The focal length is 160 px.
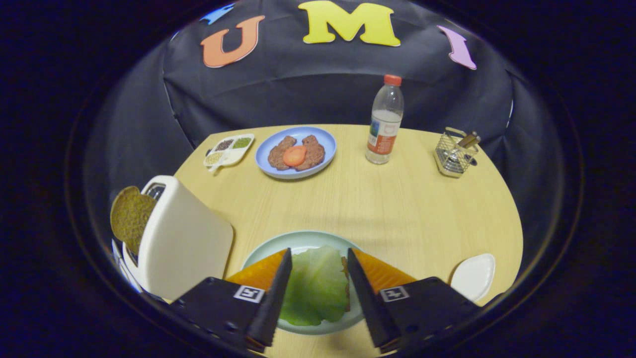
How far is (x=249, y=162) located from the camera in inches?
15.76

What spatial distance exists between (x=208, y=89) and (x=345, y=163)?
0.703 m

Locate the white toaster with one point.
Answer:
(184, 238)

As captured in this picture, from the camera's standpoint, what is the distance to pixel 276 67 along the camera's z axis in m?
0.427

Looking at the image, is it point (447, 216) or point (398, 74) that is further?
point (398, 74)

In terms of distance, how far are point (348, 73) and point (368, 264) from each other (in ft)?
2.073

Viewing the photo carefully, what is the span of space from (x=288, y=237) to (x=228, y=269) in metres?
0.139

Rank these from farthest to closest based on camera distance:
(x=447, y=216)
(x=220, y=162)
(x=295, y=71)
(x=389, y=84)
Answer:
(x=295, y=71) → (x=220, y=162) → (x=447, y=216) → (x=389, y=84)

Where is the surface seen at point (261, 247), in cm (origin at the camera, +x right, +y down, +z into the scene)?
(-9.2, 11.1, 20.7)

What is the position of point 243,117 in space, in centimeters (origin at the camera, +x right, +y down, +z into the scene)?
(-35.0, -33.0, 59.1)

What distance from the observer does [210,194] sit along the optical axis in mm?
322

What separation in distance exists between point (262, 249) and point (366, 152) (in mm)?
325

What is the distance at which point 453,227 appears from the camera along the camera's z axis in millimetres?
227

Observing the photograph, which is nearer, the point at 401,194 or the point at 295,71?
the point at 401,194

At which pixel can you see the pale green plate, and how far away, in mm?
(298, 241), 227 mm

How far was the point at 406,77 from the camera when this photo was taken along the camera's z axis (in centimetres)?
40.8

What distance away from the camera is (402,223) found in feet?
0.841

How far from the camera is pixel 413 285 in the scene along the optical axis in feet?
0.197

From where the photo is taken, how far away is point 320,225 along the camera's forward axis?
265 mm
